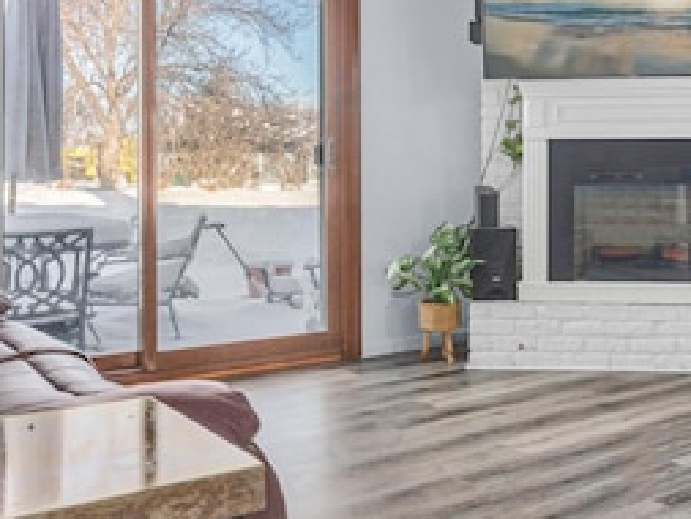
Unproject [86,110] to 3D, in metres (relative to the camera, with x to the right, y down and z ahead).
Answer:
(-1.09, -0.66, 4.32)

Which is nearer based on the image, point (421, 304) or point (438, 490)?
point (438, 490)

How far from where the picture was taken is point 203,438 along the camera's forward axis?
1.31 meters

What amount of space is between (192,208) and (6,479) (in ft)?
11.3

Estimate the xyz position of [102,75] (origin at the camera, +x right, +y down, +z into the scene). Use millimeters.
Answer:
(-1030, -817, 4345)

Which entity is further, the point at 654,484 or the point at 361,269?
the point at 361,269

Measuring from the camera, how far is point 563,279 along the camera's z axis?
4624 millimetres

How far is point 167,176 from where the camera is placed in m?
4.51

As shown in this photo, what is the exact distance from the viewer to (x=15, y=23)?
417cm

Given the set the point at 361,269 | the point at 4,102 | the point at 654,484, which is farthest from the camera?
the point at 361,269

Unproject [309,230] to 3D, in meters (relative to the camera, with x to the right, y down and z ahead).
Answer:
(-0.16, -0.15, 4.88)

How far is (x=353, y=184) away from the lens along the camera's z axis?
15.9 feet

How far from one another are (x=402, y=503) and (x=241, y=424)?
1168 mm

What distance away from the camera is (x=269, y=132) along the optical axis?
4731 mm

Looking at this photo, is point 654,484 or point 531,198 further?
point 531,198

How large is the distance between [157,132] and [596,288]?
2181mm

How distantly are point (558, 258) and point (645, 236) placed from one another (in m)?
0.45

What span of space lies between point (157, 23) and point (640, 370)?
108 inches

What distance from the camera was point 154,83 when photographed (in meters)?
4.40

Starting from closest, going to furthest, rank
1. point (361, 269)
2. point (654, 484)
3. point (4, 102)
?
point (654, 484), point (4, 102), point (361, 269)

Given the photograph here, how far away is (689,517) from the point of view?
8.10ft

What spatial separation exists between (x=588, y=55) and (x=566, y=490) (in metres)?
2.45

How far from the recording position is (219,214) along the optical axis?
467cm
